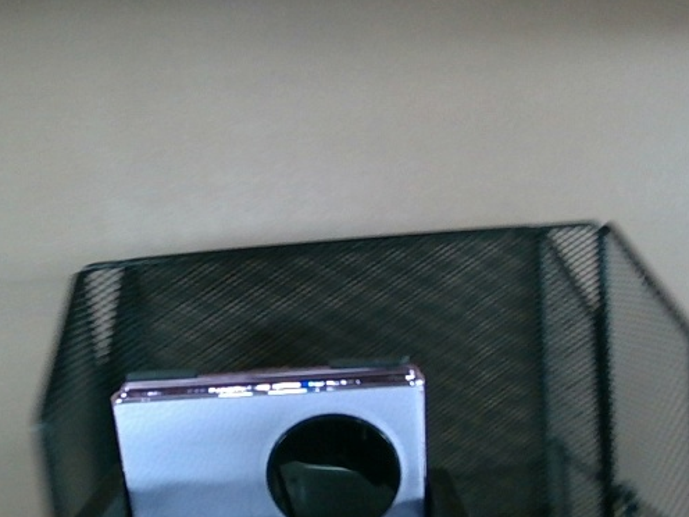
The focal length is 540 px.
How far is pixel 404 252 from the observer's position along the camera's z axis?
0.318 metres

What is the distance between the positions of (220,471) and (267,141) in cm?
21.4

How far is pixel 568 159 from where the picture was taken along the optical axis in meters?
0.339

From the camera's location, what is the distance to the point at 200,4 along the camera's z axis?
0.299 m

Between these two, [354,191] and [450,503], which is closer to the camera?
[450,503]

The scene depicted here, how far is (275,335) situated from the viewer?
306mm

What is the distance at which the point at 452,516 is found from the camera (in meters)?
0.122

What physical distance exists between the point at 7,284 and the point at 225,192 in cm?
12.9

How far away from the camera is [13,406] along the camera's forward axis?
11.26 inches

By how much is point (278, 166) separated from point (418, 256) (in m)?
0.097

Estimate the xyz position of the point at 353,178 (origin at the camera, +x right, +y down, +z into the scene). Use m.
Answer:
(0.005, -0.046, 0.316)

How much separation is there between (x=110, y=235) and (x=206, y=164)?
0.066 metres

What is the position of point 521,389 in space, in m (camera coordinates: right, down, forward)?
(0.110, 0.082, 0.333)

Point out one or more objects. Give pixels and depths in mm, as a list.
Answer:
- phone [202, 487]: 130 mm

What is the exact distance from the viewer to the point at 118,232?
294 millimetres

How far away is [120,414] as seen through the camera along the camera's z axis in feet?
0.415

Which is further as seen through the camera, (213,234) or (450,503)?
(213,234)

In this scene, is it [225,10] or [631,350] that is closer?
[631,350]
